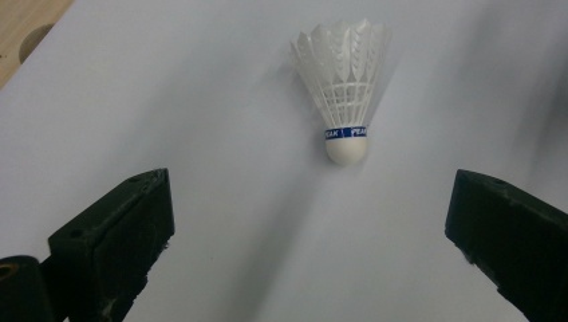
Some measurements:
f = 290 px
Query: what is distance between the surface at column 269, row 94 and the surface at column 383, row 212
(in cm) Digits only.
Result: 11.3
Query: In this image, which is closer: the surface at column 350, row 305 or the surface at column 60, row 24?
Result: surface at column 350, row 305
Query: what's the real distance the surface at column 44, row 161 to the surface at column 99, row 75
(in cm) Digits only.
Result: 7.2
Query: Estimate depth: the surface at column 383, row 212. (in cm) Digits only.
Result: 18.8
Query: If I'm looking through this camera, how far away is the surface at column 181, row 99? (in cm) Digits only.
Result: 21.0
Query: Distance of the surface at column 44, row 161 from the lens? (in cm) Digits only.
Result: 19.9
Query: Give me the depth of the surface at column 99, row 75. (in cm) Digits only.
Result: 21.6
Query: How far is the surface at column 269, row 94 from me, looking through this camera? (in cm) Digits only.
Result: 21.0
